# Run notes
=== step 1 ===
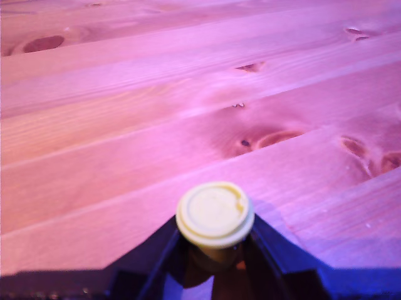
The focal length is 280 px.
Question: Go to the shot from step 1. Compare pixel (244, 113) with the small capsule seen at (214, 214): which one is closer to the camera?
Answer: small capsule seen at (214, 214)

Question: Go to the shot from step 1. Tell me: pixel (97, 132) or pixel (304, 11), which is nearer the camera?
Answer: pixel (97, 132)

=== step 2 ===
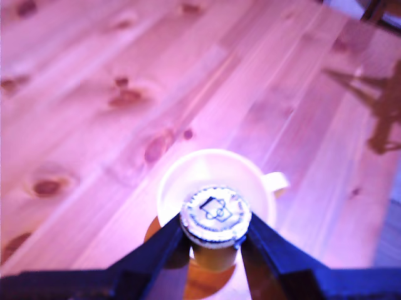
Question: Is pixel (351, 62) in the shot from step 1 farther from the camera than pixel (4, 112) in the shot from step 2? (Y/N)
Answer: N.

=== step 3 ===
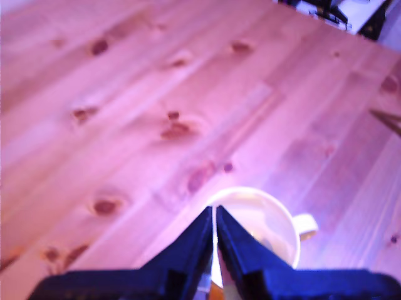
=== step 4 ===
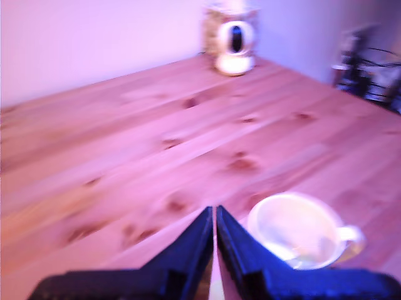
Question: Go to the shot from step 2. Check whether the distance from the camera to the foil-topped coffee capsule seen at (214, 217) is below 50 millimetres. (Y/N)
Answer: N.

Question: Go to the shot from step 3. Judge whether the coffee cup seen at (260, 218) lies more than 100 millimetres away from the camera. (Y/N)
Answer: Y.

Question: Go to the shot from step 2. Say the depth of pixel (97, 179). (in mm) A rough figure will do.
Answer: 282

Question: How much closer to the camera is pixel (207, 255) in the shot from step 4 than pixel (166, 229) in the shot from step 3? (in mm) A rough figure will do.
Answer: 208

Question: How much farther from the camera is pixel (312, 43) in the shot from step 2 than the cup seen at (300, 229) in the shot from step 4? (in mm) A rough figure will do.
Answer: 111

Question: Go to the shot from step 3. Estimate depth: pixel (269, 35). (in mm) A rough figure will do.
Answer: 485

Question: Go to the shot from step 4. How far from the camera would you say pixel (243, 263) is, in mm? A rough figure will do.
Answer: 78

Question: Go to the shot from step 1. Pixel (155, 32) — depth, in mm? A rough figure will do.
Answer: 293

